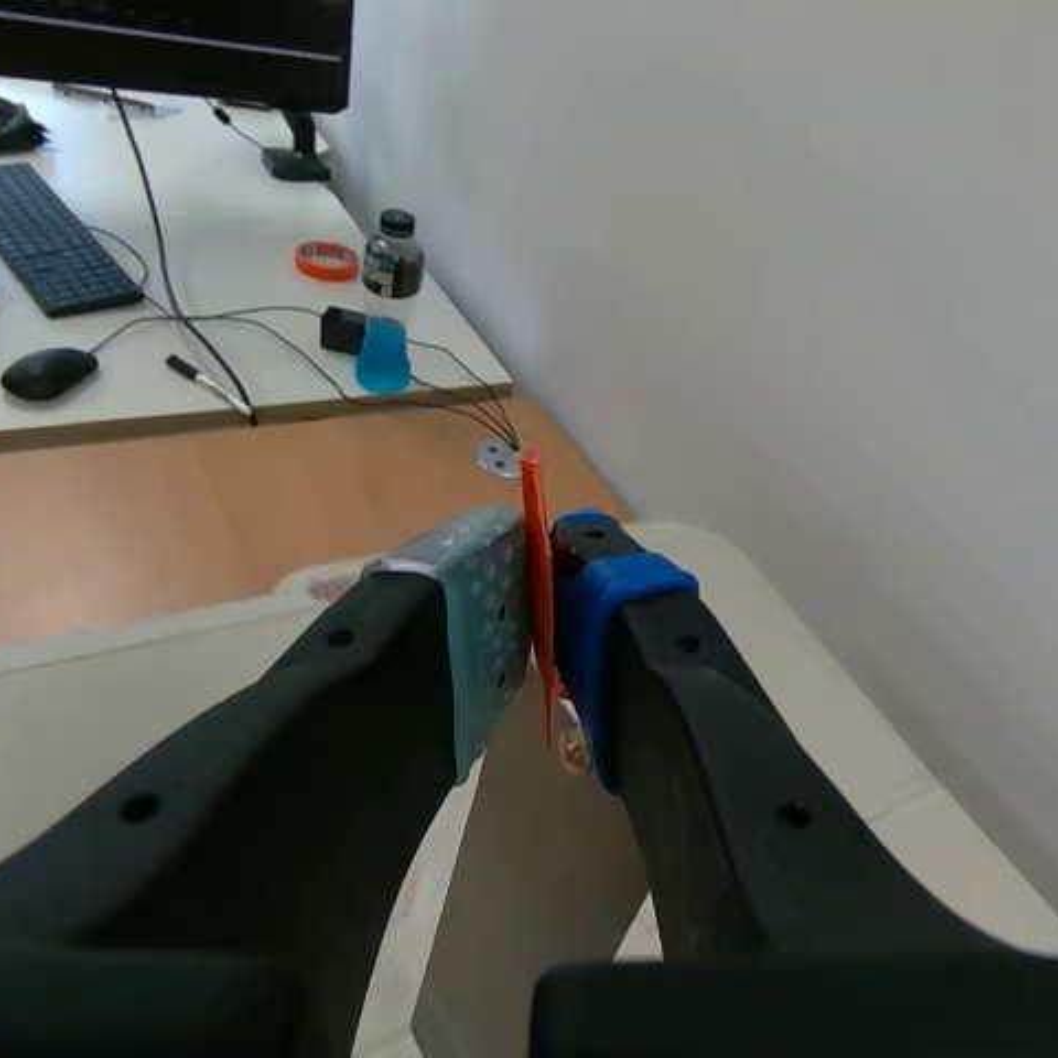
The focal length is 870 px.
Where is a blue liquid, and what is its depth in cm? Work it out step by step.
Location: (382, 362)
Endpoints: (382, 318), (382, 391)
Span in pixels = 391 - 318 = 73 px
Real span ~ 9.0 cm
Depth = focal length * real span / span in pixels = 870 * 9.0 / 73 = 107.3 cm
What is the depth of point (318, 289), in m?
1.22
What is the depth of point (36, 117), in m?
1.39
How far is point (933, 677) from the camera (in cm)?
72.5
